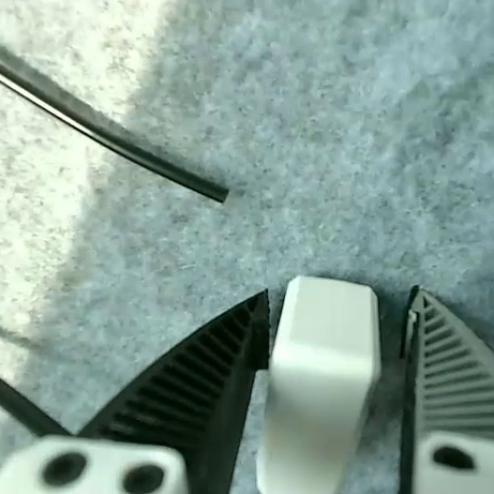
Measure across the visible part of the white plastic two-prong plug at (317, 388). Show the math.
Physical span: about 2.3 cm
Opposite edges: (268, 382), (369, 396)
Apparent span = sqrt((369 - 268)^2 + (396 - 382)^2) = 102 px
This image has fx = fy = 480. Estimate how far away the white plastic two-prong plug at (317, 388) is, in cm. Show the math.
Depth = focal length * physical span / apparent span = 480 * 2.3 / 102 = 10.8 cm
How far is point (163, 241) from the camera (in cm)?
13.3
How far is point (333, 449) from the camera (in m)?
0.115
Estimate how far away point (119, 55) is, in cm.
11.8
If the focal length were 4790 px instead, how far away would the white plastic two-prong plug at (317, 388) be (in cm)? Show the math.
Depth = focal length * physical span / apparent span = 4790 * 2.3 / 102 = 108.0 cm
